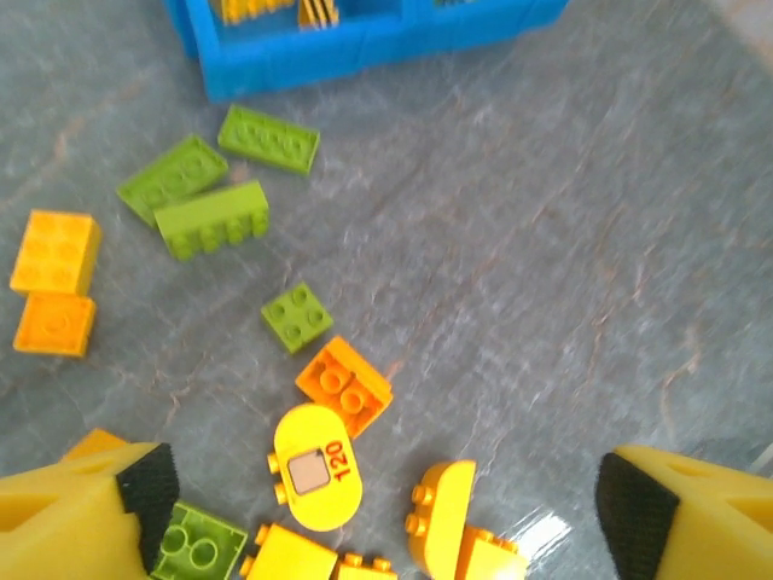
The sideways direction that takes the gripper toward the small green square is left.
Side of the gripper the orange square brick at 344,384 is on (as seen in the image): left
